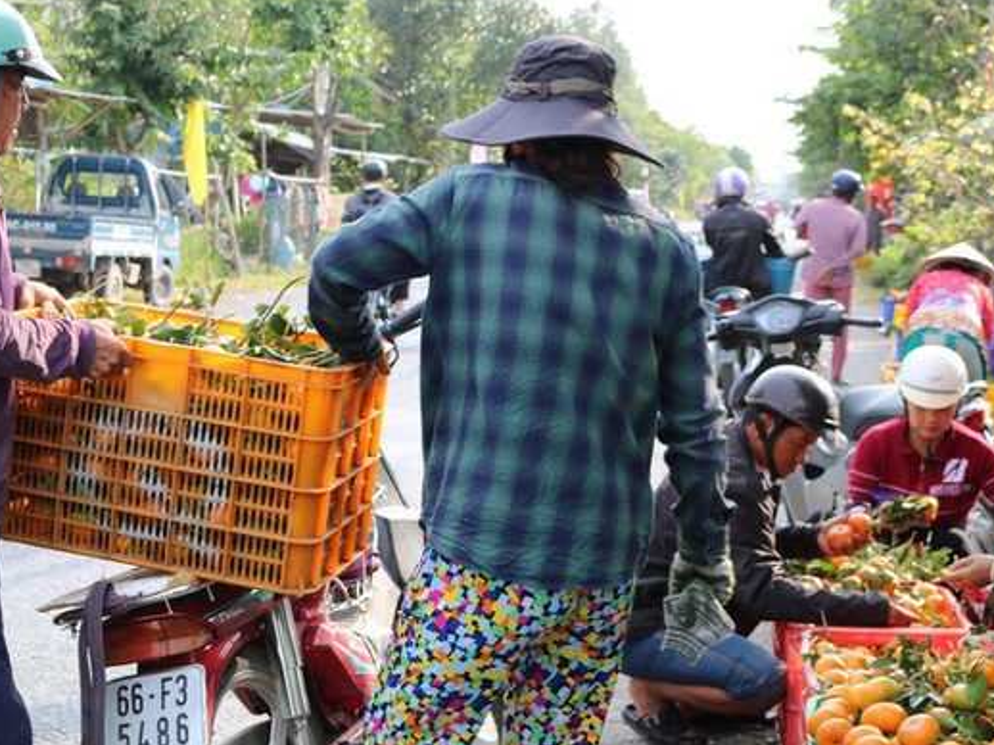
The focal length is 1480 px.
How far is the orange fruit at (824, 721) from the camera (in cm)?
393.2
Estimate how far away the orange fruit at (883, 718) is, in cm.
385.4
